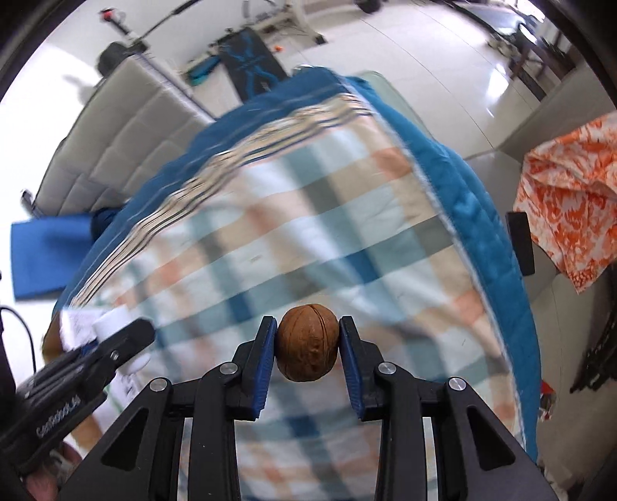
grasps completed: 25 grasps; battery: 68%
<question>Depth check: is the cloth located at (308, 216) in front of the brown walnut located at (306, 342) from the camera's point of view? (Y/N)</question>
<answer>N</answer>
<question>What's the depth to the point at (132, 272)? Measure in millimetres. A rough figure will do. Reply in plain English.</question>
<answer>Looks like 280 millimeters.</answer>
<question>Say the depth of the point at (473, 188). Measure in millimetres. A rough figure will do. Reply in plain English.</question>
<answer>175 millimeters.</answer>
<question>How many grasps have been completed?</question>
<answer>25 grasps</answer>
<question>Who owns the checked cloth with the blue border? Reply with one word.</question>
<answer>Unknown</answer>
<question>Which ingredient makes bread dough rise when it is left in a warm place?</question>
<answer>Yeast</answer>
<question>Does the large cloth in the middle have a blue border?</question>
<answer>Yes, it has a blue border.</answer>
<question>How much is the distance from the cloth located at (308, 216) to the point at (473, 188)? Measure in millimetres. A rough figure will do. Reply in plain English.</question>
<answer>I'd say 161 millimeters.</answer>
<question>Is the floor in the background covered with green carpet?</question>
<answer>No, the floor is pale and shiny.</answer>
